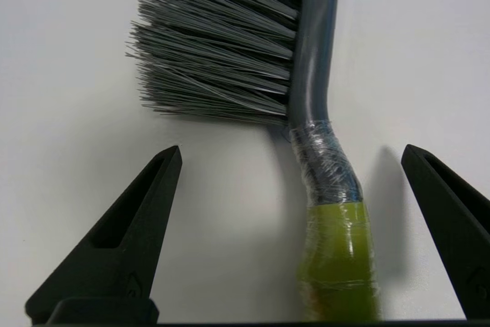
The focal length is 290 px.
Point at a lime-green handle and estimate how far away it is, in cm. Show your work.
Location: (336, 278)
Endpoints: (299, 267), (372, 260)
Size in pixels = √((372 − 299)² + (267 − 260)²) = 73 px
Real size ≈ 2.5 cm
Distance = focal length × real size ÷ size in pixels = 290 × 2.5 ÷ 73 = 9.9 cm
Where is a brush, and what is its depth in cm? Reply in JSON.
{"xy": [234, 55], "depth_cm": 10.9}
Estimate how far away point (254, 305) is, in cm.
12.1
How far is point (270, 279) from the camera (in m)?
0.12
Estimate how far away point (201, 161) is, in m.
0.14
